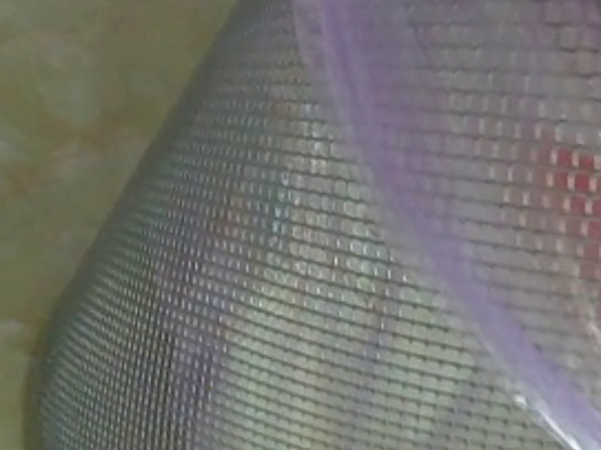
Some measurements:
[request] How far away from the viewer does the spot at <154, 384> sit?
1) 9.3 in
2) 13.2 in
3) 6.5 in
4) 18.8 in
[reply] 1)
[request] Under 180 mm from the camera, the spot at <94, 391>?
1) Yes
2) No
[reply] 2)
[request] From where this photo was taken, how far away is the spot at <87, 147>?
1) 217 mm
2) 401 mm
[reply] 2)
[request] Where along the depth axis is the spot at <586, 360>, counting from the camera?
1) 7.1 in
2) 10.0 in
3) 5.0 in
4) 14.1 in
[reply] 3)
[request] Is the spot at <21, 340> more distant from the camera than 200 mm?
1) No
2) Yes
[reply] 2)
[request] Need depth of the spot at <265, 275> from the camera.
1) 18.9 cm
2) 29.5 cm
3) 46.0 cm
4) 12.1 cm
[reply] 1)
